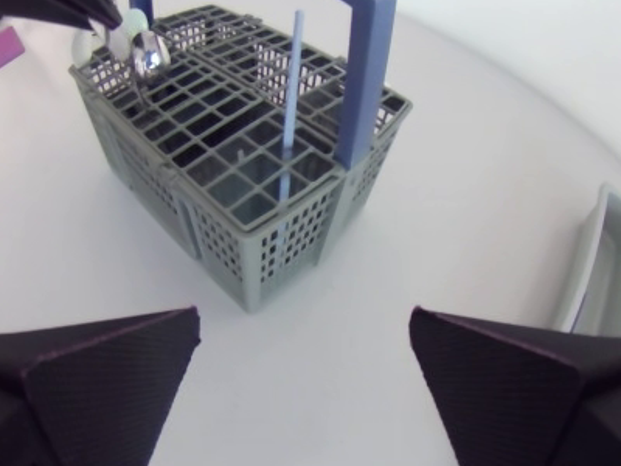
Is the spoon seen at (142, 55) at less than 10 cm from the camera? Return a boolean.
false
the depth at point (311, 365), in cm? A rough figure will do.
approximately 24 cm
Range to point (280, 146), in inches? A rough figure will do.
approximately 7 in
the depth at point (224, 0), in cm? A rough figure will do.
approximately 53 cm
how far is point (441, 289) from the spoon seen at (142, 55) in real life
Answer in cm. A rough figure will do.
approximately 28 cm
